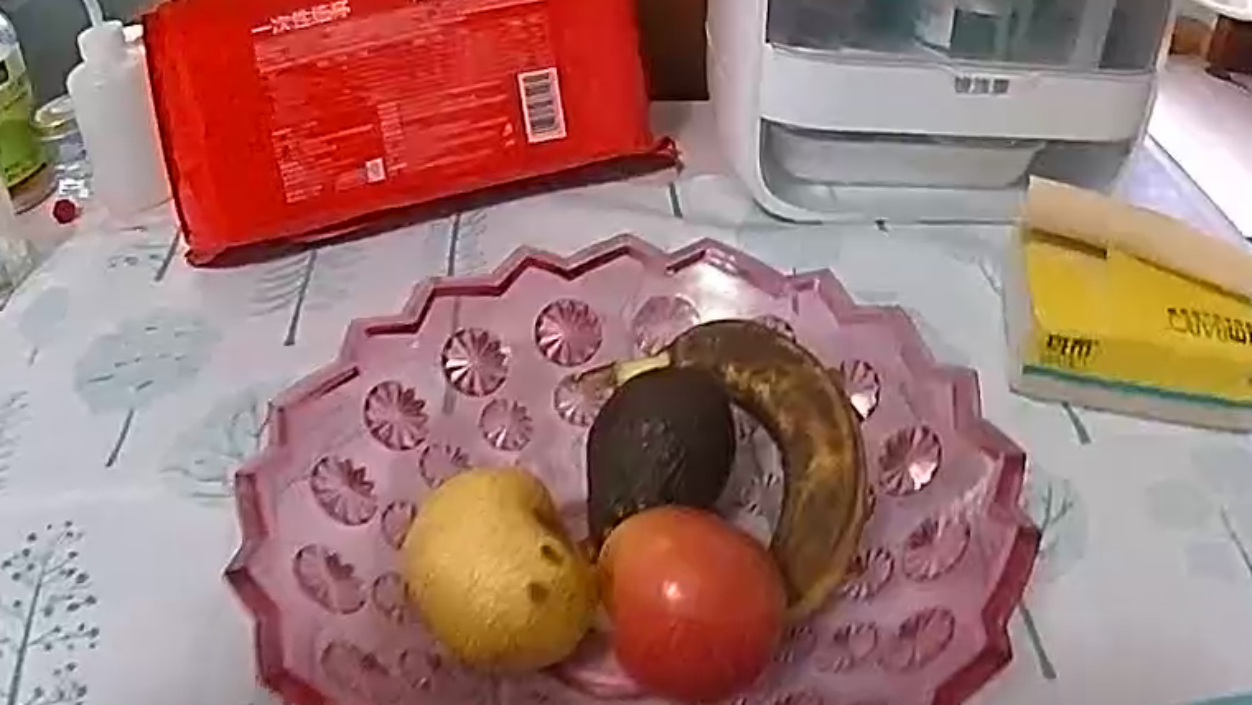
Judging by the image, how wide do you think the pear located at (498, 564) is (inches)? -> About 2.2 in, judging by the image.
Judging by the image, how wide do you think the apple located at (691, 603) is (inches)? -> About 2.3 in, judging by the image.
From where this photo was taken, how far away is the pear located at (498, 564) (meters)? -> About 0.318 m.
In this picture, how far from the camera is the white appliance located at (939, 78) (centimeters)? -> Estimated at 48.4 cm.
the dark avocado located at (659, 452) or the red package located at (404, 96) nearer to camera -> It's the dark avocado.
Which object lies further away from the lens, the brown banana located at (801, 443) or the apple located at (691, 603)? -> The brown banana, it's more distant.
